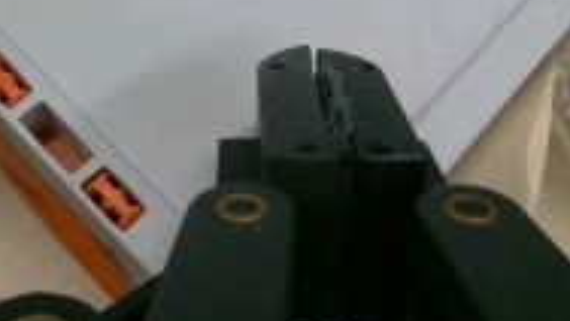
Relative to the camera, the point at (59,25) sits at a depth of 10.8 cm.
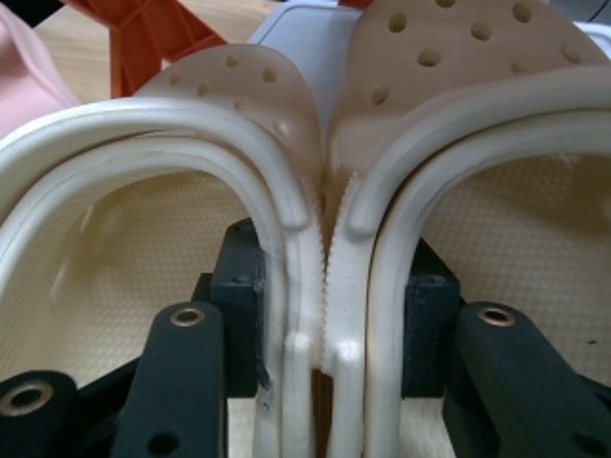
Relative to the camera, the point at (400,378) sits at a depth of 7.9 cm.
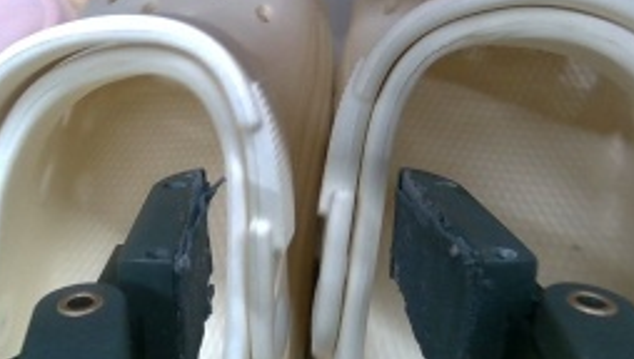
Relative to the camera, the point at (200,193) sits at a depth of 9.3 cm.
